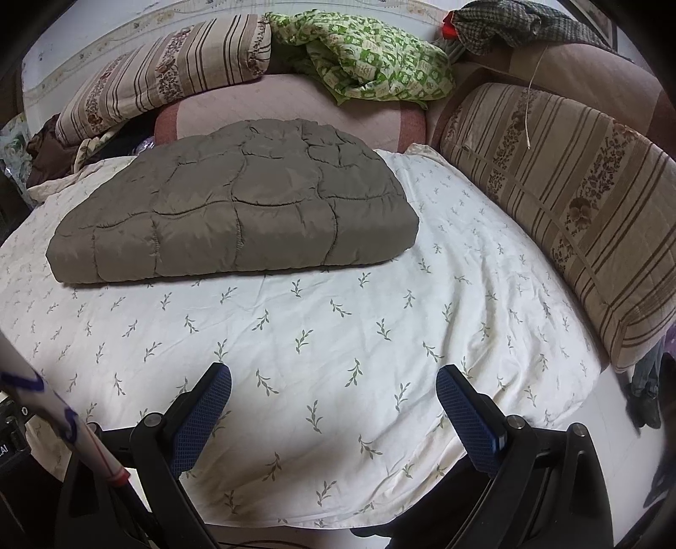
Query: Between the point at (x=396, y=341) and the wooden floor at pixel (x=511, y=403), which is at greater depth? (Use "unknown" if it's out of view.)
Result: unknown
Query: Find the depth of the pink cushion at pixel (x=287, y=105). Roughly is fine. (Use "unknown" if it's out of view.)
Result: about 54 centimeters
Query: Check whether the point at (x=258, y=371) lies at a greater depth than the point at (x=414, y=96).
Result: no
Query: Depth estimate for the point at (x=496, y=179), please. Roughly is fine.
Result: about 48 centimeters
